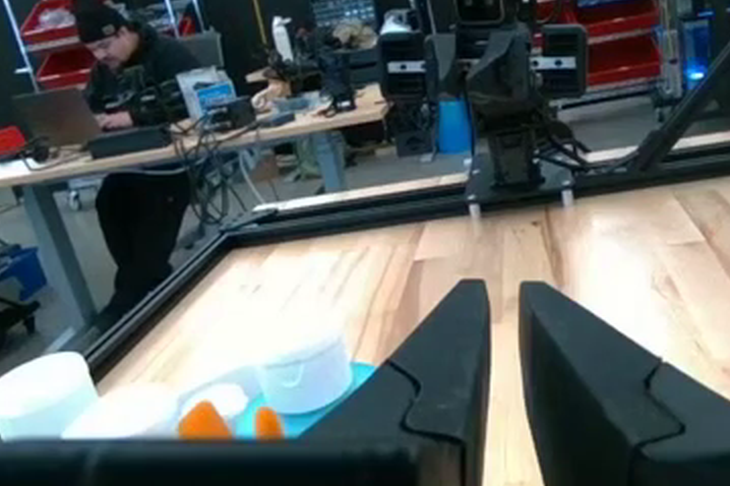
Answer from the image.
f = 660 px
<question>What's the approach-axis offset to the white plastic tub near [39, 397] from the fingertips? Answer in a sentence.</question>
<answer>Ignoring sideways offset, the white plastic tub near [39, 397] is ahead of the fingertips along the gripper's axis by 6.5 centimetres.</answer>
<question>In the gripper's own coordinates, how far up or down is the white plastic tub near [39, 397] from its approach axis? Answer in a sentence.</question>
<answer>The TCP, moving up or down in the gripper frame to center on the white plastic tub near [39, 397], needs to go 6.5 centimetres down.</answer>
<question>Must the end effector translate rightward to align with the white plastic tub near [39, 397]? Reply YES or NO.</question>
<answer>NO</answer>
